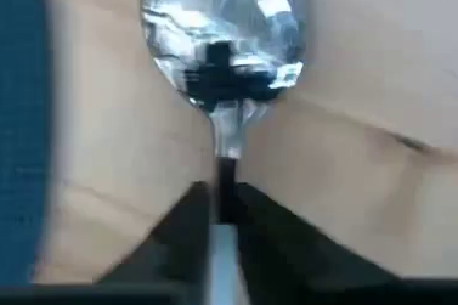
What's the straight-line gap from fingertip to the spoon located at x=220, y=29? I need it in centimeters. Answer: ~4.6 centimeters
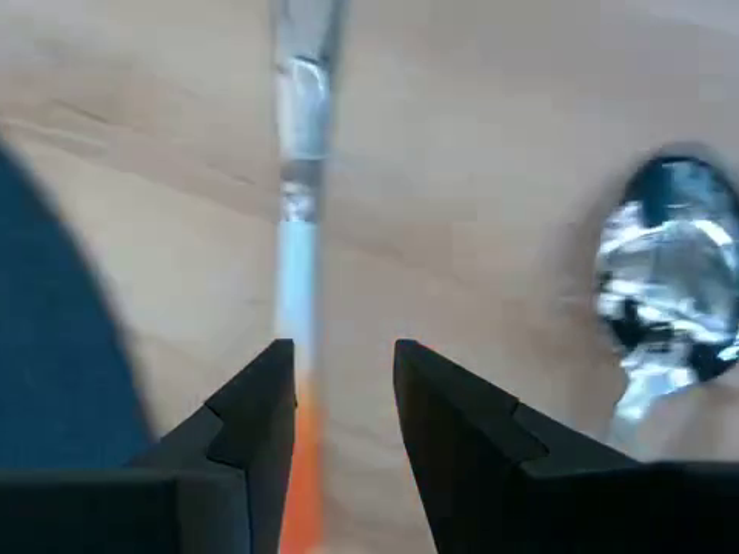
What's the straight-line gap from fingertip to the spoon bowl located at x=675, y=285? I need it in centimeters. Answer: ~9.6 centimeters
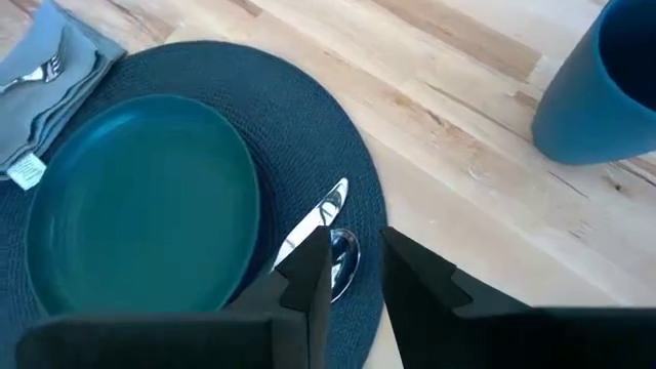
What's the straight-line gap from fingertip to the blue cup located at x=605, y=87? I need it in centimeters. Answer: ~14.1 centimeters
